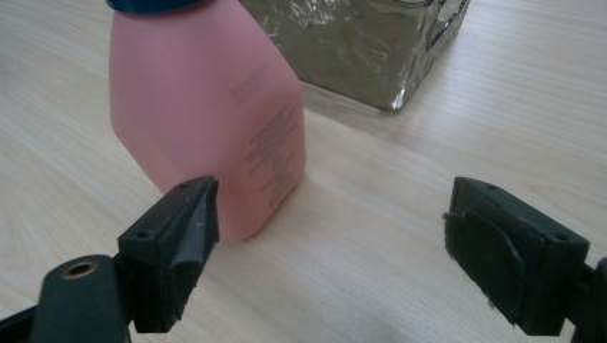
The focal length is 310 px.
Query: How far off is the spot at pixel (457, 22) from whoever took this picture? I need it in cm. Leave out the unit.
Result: 25.8
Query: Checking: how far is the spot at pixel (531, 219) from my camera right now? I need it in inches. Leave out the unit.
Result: 2.7
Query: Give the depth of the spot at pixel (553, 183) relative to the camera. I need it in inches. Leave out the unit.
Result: 7.2
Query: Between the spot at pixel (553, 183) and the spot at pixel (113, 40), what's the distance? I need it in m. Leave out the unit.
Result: 0.232
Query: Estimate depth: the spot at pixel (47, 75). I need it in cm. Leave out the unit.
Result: 27.7
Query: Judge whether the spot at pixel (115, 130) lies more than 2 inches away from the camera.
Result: yes
